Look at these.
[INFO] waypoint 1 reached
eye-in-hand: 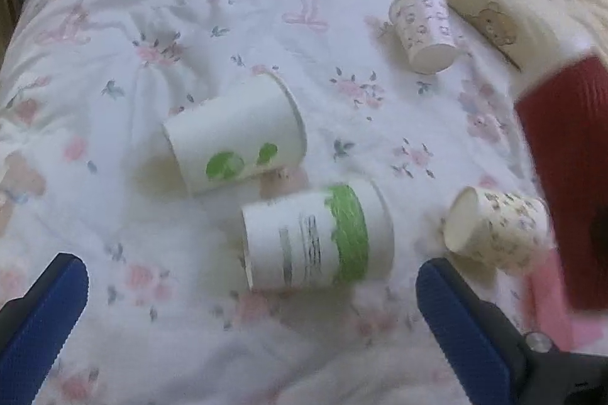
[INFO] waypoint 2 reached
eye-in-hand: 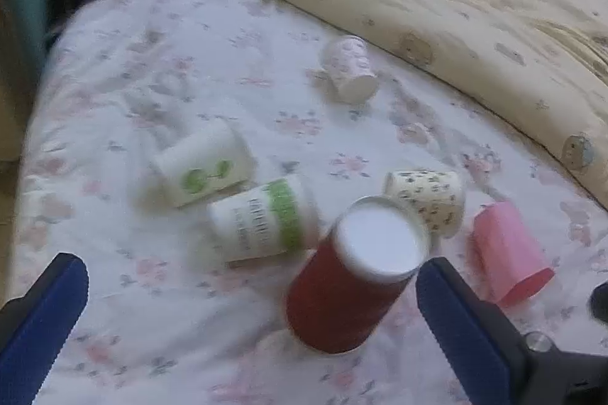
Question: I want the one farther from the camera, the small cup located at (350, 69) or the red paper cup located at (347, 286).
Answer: The small cup is farther.

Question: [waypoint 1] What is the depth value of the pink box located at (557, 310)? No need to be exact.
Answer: I'd say 225 mm.

